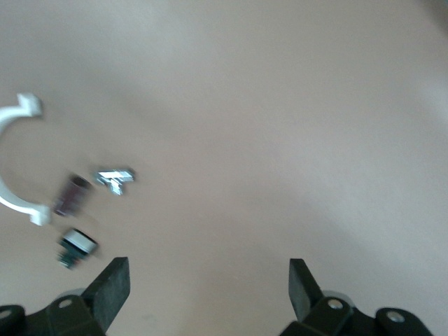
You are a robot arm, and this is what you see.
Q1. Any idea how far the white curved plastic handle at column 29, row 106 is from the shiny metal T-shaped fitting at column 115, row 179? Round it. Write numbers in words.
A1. Sixteen centimetres

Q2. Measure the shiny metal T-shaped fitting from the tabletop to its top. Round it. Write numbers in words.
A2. Two centimetres

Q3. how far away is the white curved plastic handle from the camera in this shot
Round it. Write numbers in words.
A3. Forty centimetres

